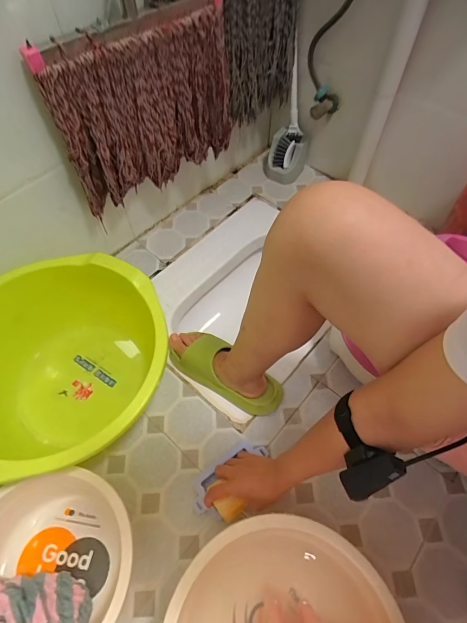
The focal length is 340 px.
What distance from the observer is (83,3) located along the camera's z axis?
52.3 cm

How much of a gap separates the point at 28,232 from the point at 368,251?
78.8 centimetres

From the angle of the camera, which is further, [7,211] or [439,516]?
[7,211]

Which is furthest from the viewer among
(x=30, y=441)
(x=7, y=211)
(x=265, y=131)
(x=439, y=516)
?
(x=265, y=131)

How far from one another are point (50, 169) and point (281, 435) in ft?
2.260

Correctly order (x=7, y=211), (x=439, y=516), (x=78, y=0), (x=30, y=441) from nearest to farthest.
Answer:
(x=78, y=0), (x=439, y=516), (x=30, y=441), (x=7, y=211)

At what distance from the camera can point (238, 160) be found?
42.56 inches

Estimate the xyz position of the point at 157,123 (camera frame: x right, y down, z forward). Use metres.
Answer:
(-0.154, -0.381, 0.693)

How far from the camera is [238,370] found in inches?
25.08

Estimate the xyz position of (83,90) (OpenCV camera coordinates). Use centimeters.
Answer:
(-24.9, -36.7, 56.8)

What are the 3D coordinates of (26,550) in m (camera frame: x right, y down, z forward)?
(-0.349, 0.402, 0.575)

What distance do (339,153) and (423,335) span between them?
841 millimetres

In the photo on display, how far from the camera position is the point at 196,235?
96.7 cm

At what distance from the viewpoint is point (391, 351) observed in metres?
0.362

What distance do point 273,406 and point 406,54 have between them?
0.760 m

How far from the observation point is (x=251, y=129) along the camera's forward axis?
0.941 meters

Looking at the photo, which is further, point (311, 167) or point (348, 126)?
point (311, 167)

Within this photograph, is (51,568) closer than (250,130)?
Yes

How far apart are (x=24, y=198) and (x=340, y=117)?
0.814 m

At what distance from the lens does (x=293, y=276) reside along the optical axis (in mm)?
370

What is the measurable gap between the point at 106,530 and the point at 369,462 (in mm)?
480

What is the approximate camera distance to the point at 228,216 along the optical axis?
1011 mm

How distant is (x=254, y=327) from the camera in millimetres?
498
